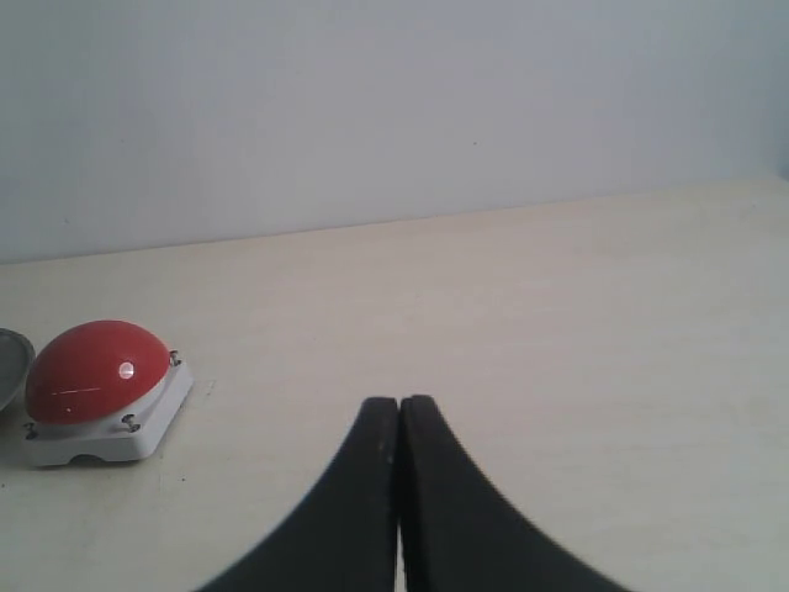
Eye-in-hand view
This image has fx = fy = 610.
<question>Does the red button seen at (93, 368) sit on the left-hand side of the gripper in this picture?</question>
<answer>yes</answer>
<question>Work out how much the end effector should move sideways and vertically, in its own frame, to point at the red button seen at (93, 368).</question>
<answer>left: 188mm, down: 118mm</answer>
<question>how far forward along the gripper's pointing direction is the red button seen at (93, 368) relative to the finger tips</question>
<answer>243mm</answer>
